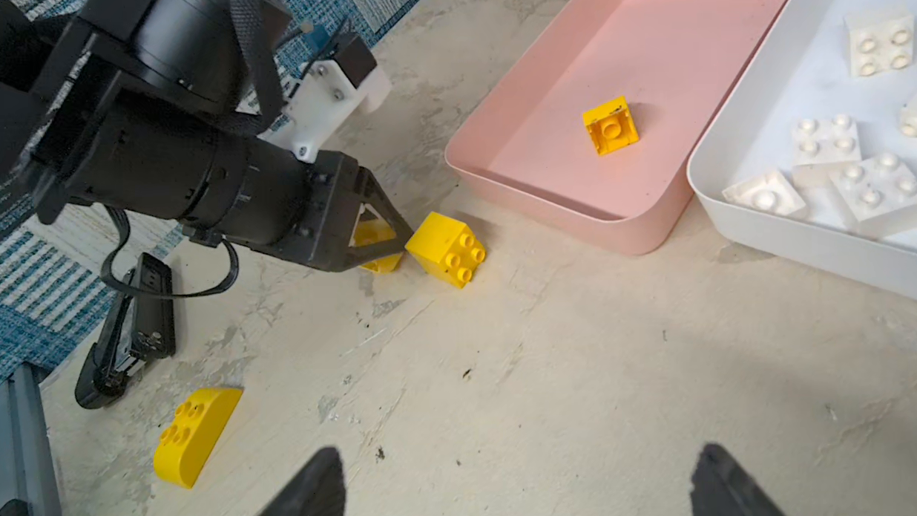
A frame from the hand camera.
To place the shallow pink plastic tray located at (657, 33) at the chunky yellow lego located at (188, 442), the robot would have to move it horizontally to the left in the image.
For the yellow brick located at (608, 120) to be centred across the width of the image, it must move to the left.
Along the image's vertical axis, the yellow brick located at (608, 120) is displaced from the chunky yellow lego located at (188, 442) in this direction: up.
